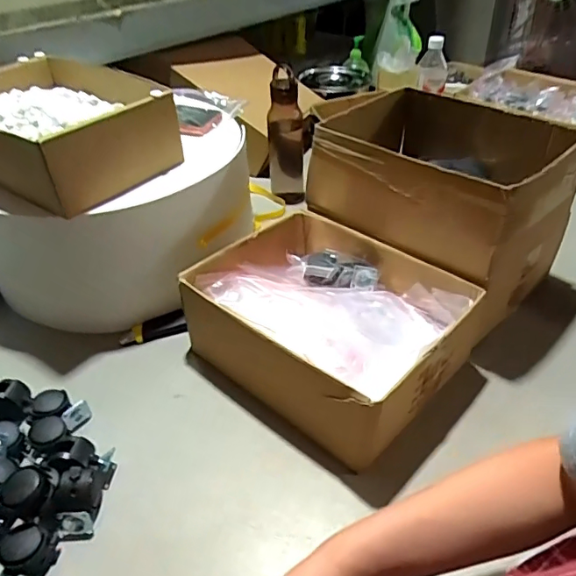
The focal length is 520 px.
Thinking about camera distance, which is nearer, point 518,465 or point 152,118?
point 518,465

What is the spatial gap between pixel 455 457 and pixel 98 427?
1.441 feet

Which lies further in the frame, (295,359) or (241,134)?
(241,134)

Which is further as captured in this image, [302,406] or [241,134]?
[241,134]

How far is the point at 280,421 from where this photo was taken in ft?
2.060

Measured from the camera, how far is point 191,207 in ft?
2.439

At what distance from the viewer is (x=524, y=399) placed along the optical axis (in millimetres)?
649

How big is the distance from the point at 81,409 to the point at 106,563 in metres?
0.198

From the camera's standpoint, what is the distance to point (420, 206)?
65.7 cm

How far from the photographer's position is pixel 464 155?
2.716 ft

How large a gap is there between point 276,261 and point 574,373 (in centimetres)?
45.5

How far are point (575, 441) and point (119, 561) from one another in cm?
44.3

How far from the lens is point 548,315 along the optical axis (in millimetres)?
798

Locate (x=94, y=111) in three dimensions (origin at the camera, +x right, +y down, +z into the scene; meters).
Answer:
(-0.291, -0.264, 0.793)

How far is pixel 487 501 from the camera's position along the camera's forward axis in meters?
0.393

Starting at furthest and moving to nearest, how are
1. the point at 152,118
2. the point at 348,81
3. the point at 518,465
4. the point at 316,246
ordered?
the point at 348,81, the point at 316,246, the point at 152,118, the point at 518,465

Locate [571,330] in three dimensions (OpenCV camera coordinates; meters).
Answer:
(0.423, 0.063, 0.759)

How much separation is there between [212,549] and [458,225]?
1.483 feet

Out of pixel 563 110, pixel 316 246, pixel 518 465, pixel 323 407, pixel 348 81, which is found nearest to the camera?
pixel 518 465

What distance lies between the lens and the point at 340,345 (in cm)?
62.1

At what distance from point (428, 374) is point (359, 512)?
167mm

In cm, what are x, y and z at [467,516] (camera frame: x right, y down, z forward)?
(13.9, 17.7, 38.9)

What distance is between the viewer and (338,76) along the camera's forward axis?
4.734ft
